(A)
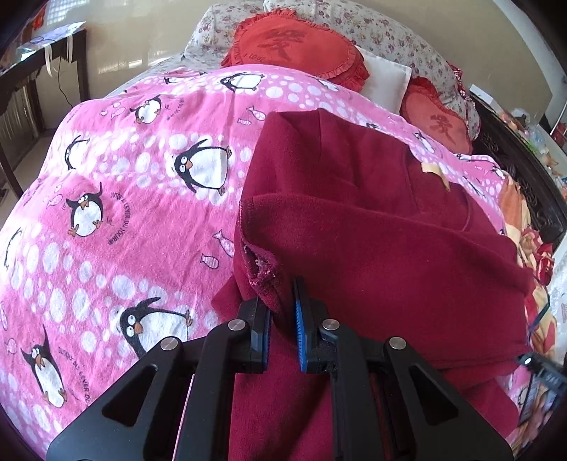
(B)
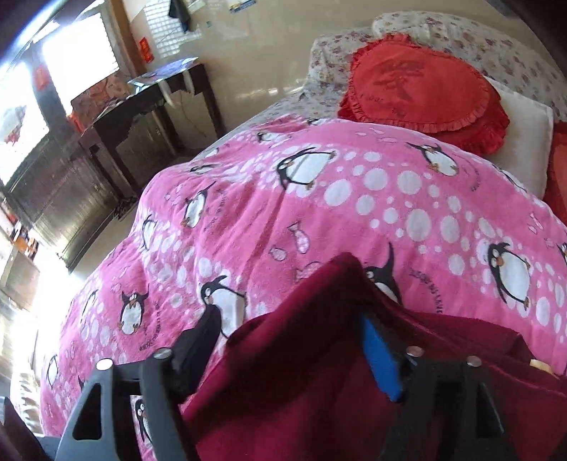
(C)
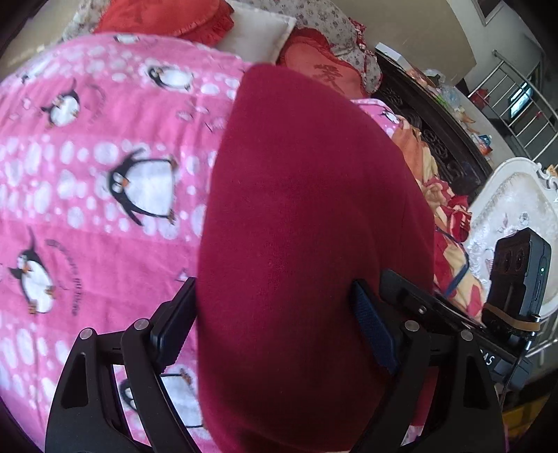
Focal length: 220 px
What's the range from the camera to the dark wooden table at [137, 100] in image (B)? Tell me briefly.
Maybe 35.8 in.
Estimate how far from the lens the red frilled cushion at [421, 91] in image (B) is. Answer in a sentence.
The camera is 12.5 in from the red frilled cushion at [421, 91] in image (B).
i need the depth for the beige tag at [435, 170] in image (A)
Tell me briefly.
8.0 in, roughly.
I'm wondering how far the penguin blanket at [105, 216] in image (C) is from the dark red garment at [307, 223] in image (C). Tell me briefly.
approx 5.0 in
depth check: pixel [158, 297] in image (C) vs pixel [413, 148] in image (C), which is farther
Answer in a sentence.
That would be pixel [413, 148] in image (C).
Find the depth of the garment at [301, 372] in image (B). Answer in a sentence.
It's roughly 3.7 in from the lens.
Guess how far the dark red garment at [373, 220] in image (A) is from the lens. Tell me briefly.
About 5.5 in from the camera.
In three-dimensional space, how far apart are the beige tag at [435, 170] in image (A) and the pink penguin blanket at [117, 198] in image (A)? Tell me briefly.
Around 13.0 in.
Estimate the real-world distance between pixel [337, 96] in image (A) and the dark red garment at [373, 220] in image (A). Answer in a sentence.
It comes to 8.1 in.
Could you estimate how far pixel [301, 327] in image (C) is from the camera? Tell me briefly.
Looks like 3.6 in.
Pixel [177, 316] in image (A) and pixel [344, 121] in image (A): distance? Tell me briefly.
Straight line: 8.4 in.
